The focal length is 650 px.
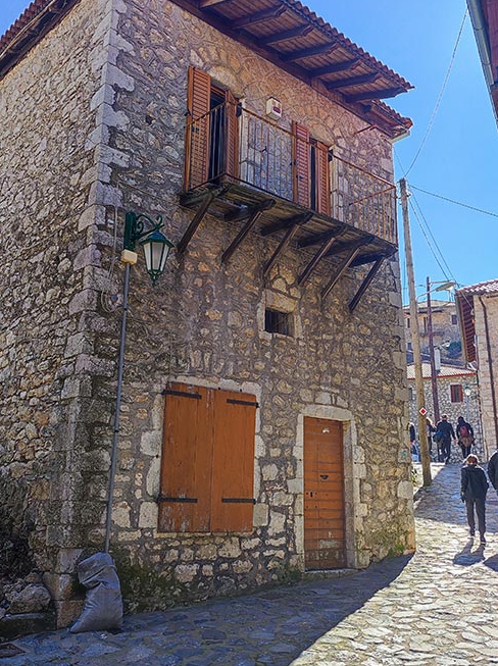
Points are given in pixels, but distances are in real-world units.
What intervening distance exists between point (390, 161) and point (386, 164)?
0.16 m

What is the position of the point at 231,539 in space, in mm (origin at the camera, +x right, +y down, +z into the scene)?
(-196, 2272, 7311)

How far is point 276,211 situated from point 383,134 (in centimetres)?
427

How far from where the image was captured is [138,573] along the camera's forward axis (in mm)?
6396

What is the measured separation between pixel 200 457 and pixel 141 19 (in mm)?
5249

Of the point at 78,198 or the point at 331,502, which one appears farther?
the point at 331,502

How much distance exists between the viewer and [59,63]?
8.22 metres

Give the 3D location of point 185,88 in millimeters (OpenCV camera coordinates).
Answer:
(-803, -3084, 7982)

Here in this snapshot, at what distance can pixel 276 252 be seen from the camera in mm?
8097

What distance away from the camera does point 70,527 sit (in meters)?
6.03

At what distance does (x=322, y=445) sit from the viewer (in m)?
8.82

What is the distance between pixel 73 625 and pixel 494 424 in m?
19.0

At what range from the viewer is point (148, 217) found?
283 inches

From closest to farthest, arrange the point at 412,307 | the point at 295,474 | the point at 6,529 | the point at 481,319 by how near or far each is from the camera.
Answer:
the point at 6,529 < the point at 295,474 < the point at 412,307 < the point at 481,319

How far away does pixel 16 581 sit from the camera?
6.05 meters

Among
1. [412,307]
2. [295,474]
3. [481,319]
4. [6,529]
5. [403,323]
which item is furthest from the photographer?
[481,319]

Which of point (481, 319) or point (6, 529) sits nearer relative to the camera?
point (6, 529)

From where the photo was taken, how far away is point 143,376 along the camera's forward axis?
6816 mm

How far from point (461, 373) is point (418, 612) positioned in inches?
1016

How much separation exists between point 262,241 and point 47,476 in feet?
12.9

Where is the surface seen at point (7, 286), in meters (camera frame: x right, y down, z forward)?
(-3.03, -0.60, 8.15)

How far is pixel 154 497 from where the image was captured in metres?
6.66
